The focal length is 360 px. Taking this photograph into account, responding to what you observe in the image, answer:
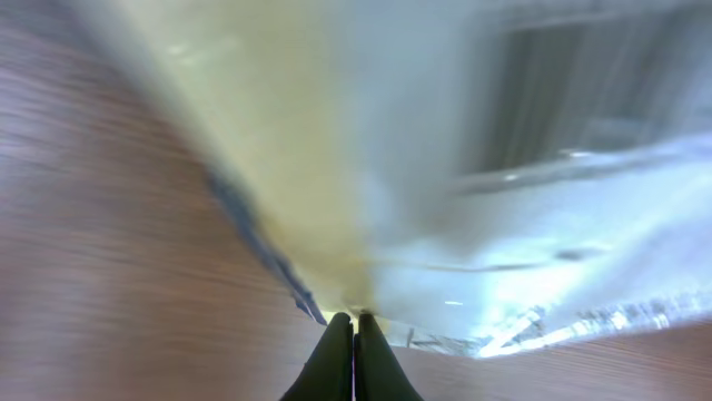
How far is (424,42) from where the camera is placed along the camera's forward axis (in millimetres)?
80

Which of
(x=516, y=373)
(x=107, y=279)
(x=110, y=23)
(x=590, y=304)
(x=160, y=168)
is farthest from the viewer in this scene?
(x=516, y=373)

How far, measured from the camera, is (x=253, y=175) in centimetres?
9.6

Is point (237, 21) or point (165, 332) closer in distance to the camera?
point (237, 21)

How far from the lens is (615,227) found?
115mm

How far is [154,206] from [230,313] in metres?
0.05

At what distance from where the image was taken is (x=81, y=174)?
0.09 meters

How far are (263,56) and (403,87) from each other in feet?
0.11

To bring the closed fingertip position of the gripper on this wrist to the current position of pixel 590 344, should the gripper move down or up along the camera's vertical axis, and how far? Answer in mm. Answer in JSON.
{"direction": "down", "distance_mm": 27}

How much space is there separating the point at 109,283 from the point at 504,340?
0.15 meters

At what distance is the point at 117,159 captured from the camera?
9.0 centimetres

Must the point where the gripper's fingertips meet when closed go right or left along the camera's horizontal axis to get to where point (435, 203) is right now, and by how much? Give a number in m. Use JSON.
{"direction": "right", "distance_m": 0.024}

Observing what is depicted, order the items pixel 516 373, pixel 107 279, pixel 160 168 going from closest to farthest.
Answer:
pixel 160 168
pixel 107 279
pixel 516 373

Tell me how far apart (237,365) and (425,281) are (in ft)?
0.28

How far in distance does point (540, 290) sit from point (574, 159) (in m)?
0.05

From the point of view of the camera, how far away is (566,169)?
102 millimetres

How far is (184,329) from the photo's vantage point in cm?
13.3

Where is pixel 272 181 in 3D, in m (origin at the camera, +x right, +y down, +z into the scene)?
(-0.022, -0.005, 0.098)

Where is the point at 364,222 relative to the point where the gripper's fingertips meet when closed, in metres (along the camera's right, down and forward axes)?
(0.004, -0.028, 0.013)

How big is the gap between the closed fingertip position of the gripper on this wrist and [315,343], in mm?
55

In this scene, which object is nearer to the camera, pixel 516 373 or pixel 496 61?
pixel 496 61

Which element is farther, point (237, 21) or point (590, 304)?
point (590, 304)

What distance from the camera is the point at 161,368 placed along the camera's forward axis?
147 millimetres

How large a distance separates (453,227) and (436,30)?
0.06 meters

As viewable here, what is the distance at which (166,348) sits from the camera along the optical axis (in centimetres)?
13.9

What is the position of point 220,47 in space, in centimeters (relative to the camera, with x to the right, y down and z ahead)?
(-2.8, -3.3, 7.7)

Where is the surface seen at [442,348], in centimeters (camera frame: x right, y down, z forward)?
(3.7, 6.1, 14.9)
